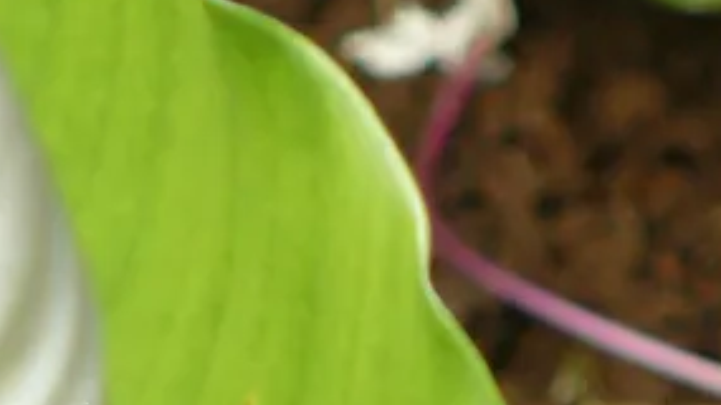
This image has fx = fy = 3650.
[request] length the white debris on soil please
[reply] 2.1 cm.
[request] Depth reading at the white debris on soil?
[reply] 43.0 cm.
